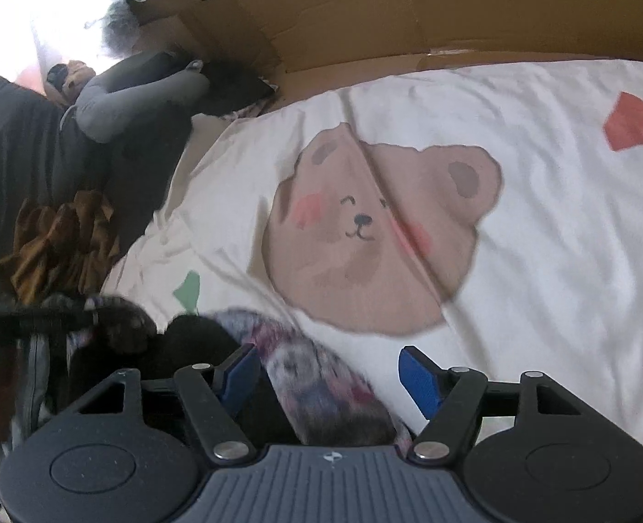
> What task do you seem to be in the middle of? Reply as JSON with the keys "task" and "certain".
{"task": "handling or sorting clothes and fabric items", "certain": false}
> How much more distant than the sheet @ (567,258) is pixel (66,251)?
Approximately 251 mm.
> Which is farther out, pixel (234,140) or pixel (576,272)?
Pixel (234,140), I'd say.
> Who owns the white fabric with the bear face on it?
Can't tell from the photo.
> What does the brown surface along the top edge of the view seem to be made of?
Cardboard
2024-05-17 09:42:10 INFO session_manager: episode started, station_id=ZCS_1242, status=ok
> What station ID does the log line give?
ZCS_1242
